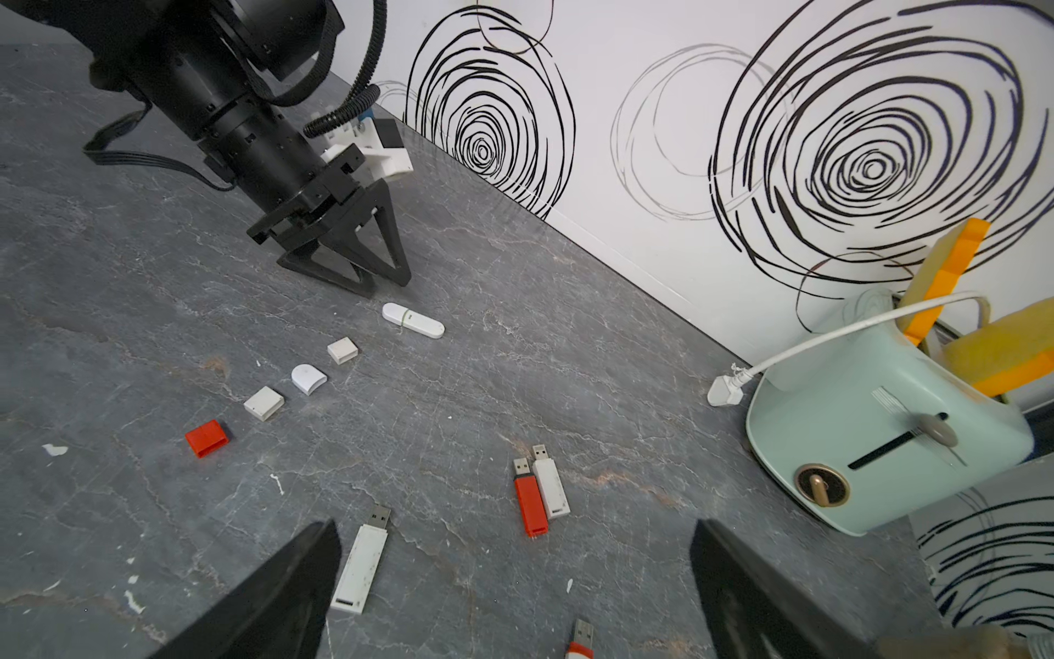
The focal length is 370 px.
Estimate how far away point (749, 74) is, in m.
0.42
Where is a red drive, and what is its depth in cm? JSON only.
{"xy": [531, 506], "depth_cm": 27.7}
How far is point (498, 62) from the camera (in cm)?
54.4
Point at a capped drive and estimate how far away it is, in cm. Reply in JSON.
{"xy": [413, 319], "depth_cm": 35.0}
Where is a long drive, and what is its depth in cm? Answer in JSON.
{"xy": [362, 561], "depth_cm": 22.1}
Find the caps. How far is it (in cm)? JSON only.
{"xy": [308, 379], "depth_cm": 27.9}
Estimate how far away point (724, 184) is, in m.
0.48
